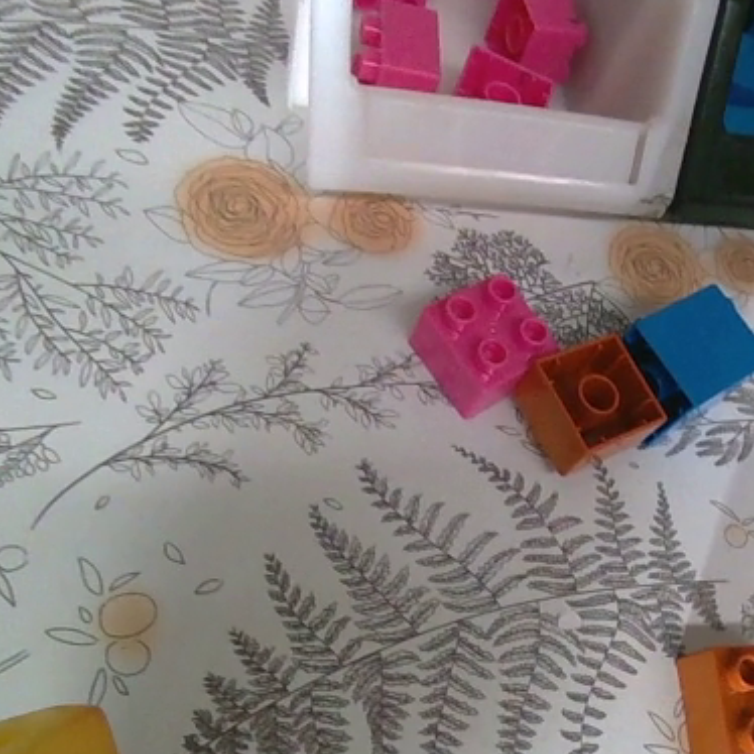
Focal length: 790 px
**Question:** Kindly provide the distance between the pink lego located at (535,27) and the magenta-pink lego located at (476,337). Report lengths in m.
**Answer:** About 0.125 meters.

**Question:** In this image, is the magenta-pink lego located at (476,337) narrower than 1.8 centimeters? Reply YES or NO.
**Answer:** NO

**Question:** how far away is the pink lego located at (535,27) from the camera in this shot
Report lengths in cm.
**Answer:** Somewhere near 27.4 centimeters.

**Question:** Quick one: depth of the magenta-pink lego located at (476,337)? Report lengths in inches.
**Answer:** Around 9.1 inches.

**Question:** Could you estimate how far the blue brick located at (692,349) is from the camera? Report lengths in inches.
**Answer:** 9.4 inches from the camera.

